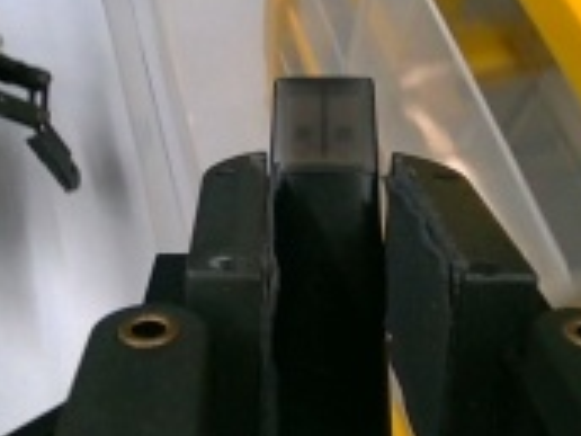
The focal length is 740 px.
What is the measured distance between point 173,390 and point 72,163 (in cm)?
39.0

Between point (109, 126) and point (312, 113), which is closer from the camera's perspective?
point (312, 113)

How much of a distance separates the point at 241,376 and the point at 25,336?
40.2 centimetres

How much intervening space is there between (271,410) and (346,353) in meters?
0.011

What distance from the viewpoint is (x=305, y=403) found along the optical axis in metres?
0.088

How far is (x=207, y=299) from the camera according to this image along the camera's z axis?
0.232 feet

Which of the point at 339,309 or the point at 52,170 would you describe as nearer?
the point at 339,309

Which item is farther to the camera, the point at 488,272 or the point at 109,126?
the point at 109,126

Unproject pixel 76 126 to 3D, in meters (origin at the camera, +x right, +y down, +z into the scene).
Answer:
(-0.152, -0.065, 0.509)

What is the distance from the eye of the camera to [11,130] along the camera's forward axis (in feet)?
1.653

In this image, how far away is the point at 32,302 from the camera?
450mm

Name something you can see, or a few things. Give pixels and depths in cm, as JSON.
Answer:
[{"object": "small black block", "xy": [322, 261], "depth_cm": 9.1}]

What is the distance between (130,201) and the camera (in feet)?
1.595

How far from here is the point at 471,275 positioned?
70 millimetres

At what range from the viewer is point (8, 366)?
1.416 ft

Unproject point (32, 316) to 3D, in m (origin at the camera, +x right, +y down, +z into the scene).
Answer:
(-0.158, 0.059, 0.446)

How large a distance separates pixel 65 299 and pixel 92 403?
41.7cm

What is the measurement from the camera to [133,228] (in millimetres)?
477
